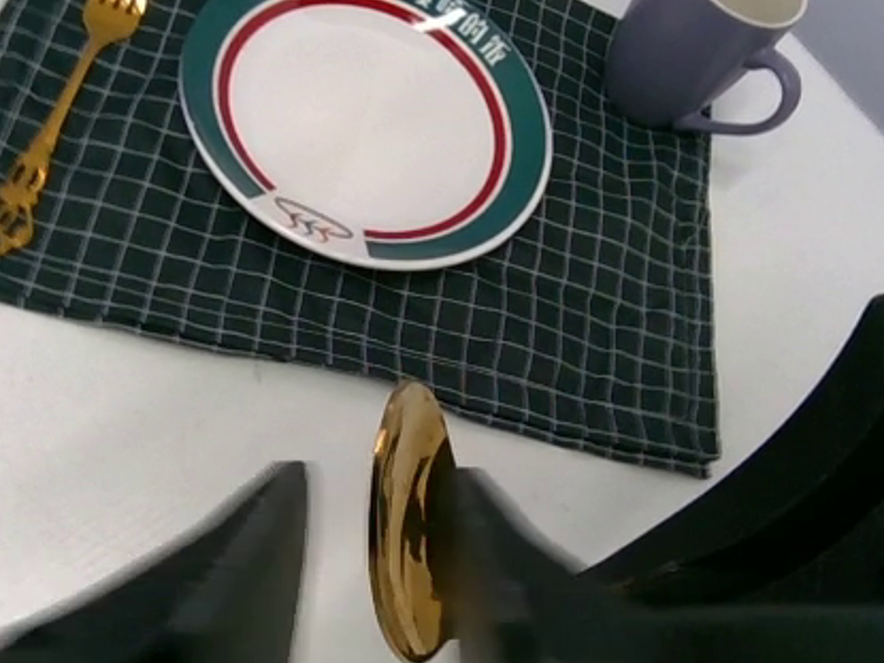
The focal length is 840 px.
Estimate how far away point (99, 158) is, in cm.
39.4
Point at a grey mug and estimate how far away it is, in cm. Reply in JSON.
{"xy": [706, 24], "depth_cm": 43.4}
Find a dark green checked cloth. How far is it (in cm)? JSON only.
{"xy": [588, 312], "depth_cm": 44.8}
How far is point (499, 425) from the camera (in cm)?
40.8
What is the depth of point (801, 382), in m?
0.480
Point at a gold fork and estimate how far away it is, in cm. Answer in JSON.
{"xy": [67, 88], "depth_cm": 40.3}
